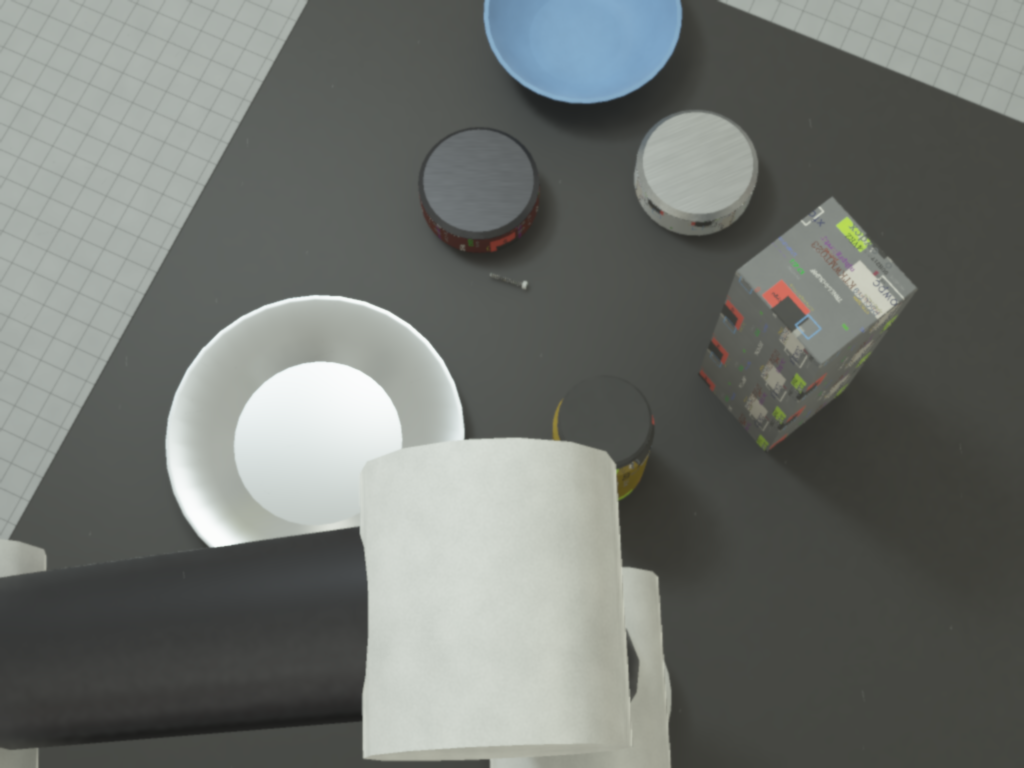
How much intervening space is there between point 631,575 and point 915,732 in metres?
0.29

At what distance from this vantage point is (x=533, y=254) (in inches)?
43.25

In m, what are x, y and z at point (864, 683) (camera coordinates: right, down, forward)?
(0.231, 0.197, 1.013)

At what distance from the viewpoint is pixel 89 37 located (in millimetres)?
1883

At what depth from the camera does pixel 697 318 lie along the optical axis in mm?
1084

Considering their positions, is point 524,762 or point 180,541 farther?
point 180,541

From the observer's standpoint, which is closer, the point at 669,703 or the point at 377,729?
the point at 377,729

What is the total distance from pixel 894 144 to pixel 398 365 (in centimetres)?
39.4

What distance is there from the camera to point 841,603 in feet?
3.37

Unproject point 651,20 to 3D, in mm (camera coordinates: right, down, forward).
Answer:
(102, -266, 1132)

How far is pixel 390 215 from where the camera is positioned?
1.11 m

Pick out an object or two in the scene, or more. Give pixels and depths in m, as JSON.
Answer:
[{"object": "box", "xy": [802, 323], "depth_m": 0.863}]

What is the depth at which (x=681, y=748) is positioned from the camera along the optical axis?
3.291ft

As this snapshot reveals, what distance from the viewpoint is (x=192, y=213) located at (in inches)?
43.71

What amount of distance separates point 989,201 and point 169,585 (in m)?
0.72

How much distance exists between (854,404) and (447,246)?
1.004 ft

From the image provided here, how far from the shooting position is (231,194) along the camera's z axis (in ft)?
3.65

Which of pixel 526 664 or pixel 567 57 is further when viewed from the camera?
pixel 567 57
